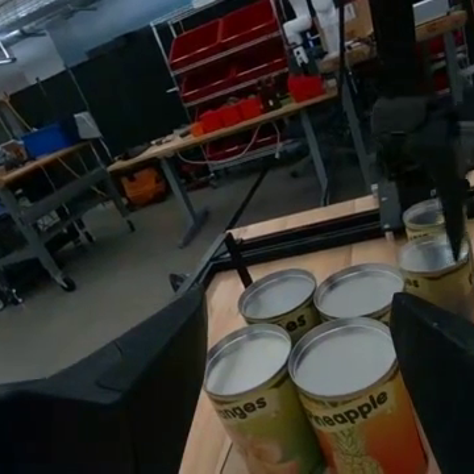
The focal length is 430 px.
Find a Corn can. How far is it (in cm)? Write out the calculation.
Location: (277, 300)
Edge pixels: (238, 310), (312, 302)
Size in the image = sqrt((312 - 238)^2 + (310 - 302)^2) = 74 px
Actual size: about 6.1 cm
Distance from the camera = focal length * actual size / size in the image = 430 * 6.1 / 74 = 35.4 cm
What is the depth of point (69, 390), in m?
0.058
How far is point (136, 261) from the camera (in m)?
3.507
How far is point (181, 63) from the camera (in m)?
3.515
